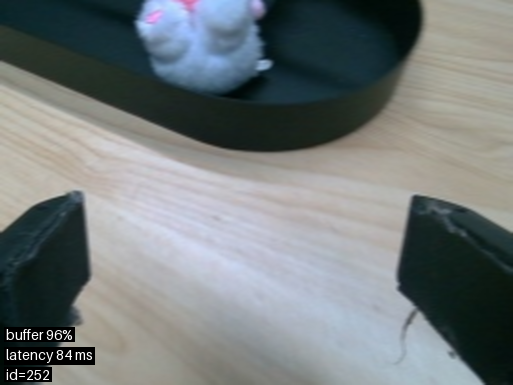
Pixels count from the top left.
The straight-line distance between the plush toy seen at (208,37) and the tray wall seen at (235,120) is 4cm.
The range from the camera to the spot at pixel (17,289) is 6cm.
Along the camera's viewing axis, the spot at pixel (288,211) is 17cm out.
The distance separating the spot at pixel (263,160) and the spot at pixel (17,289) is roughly 13cm.
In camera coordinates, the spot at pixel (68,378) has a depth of 12cm.
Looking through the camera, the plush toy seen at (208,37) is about 18cm away.
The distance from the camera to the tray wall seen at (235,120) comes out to 17cm.
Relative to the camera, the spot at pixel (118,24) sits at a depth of 24cm.
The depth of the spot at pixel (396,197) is 18cm.
